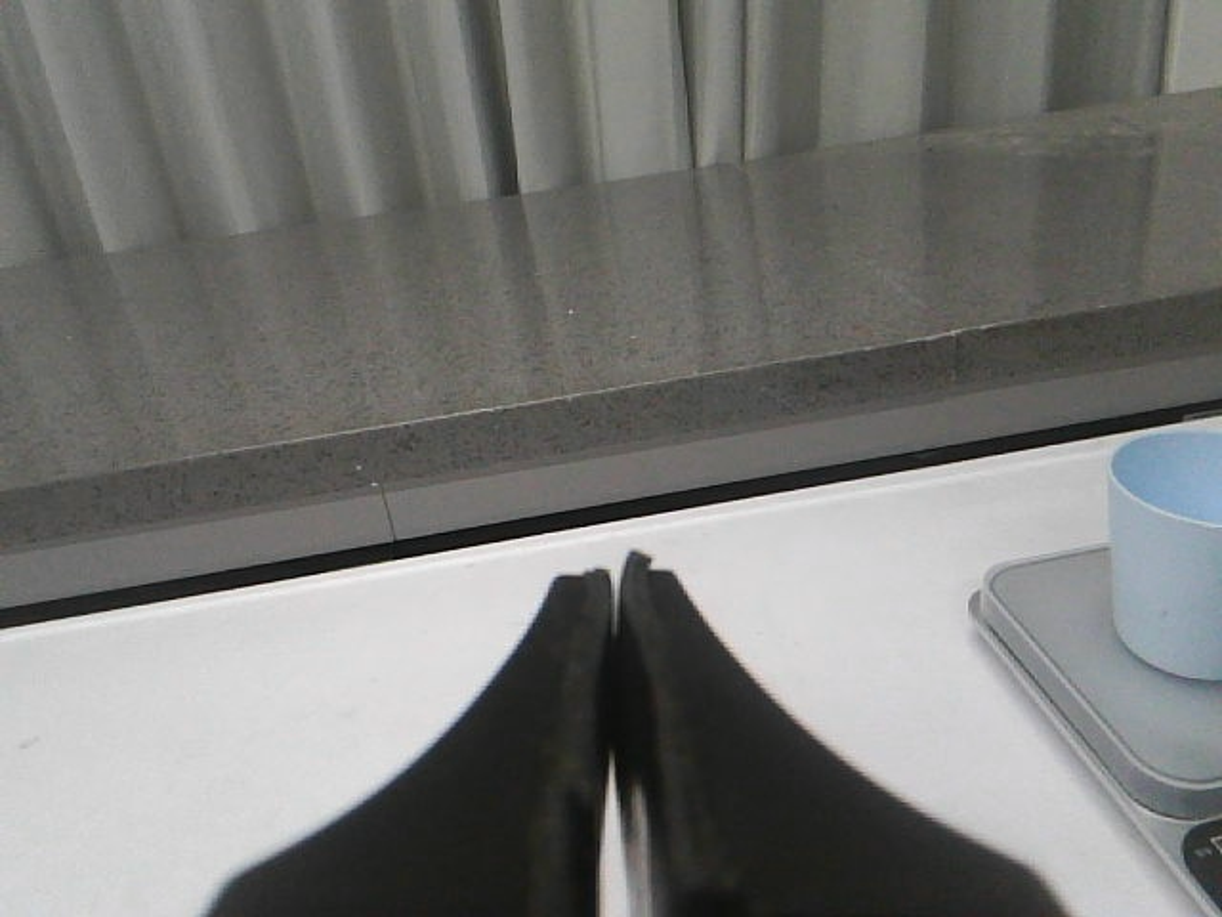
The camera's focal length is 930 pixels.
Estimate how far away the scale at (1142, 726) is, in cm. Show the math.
Real span ≈ 5.4 cm
Edges: (1084, 760), (1185, 678)
Apparent span = √((1185 − 1084)² + (760 − 678)²) = 130 px
Depth = focal length × real span / apparent span = 930 × 5.4 / 130 = 38.6 cm
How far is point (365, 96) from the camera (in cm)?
109.1
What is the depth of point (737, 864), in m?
0.061
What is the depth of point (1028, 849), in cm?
36.8
